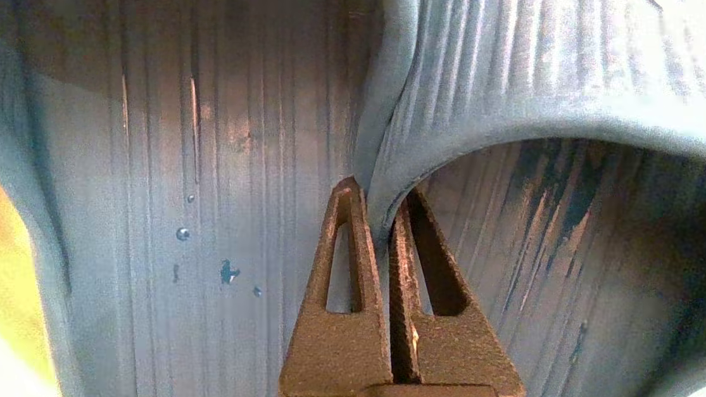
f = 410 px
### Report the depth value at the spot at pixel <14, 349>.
About 30.5 centimeters

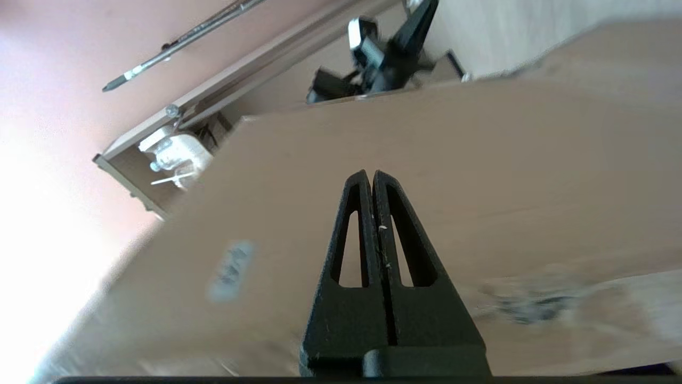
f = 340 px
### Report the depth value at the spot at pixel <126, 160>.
About 106.0 centimeters

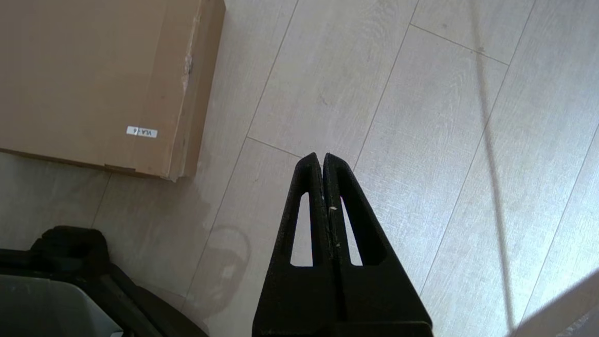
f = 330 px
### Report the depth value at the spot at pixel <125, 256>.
About 62.0 centimeters

